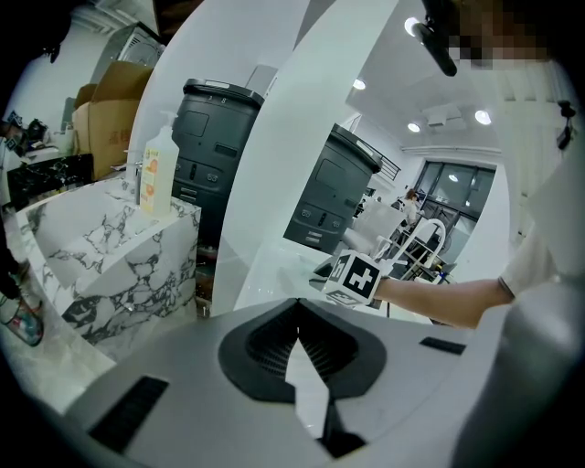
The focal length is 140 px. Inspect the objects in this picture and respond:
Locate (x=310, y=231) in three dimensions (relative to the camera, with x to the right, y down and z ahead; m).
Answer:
(0.094, -0.004, 0.834)

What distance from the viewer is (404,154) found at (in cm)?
509.9

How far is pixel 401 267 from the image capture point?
8.950 feet

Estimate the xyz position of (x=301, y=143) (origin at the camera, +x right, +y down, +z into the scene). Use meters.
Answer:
(0.018, -0.256, 0.354)

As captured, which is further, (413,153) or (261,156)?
(413,153)

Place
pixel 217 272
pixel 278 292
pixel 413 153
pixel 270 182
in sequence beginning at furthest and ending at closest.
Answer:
1. pixel 413 153
2. pixel 217 272
3. pixel 270 182
4. pixel 278 292

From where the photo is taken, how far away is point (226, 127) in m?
0.553

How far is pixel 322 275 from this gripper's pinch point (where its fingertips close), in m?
0.267

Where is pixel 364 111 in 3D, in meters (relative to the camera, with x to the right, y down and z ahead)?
(2.794, -4.864, 4.155)

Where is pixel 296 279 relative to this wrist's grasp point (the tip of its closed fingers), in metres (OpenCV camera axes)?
(-0.003, 0.073, 0.249)

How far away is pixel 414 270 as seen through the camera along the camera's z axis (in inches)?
81.78

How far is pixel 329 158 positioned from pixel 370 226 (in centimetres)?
102.8

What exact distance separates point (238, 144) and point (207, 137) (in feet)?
0.567

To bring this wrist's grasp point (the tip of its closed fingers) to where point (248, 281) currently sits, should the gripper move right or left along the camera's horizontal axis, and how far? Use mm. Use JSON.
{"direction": "left", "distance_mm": 102}

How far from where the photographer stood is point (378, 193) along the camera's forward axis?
6.083m

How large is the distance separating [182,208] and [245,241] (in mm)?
237

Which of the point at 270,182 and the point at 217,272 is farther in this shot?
the point at 217,272

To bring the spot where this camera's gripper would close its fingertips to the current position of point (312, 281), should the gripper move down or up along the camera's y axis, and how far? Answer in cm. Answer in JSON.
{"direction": "down", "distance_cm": 7.6}

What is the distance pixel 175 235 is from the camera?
308 millimetres

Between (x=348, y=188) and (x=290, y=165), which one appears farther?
(x=348, y=188)

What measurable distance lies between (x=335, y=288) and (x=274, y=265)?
0.198 m

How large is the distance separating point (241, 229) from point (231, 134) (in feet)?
1.697

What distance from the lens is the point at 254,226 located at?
17.88 inches

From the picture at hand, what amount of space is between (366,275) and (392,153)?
7.548m

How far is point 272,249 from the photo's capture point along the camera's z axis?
410 mm

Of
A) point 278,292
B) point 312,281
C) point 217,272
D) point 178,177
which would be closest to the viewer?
point 278,292

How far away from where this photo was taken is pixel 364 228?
1.432 m
